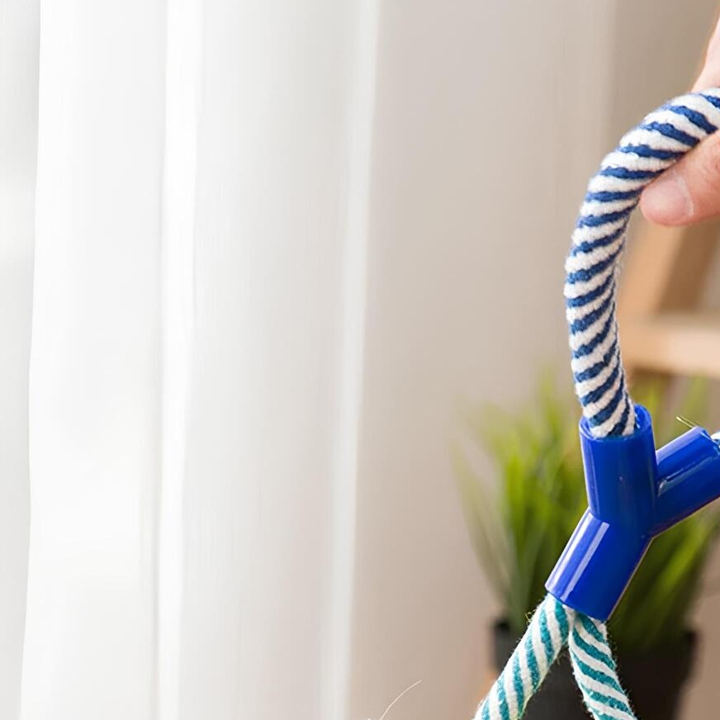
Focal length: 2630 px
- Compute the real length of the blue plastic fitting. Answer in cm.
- The true length of the blue plastic fitting, not its pixel size, is 5.9 centimetres.
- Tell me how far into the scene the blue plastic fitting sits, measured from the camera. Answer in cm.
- Seen from the camera, the blue plastic fitting lies at a depth of 70.1 centimetres.
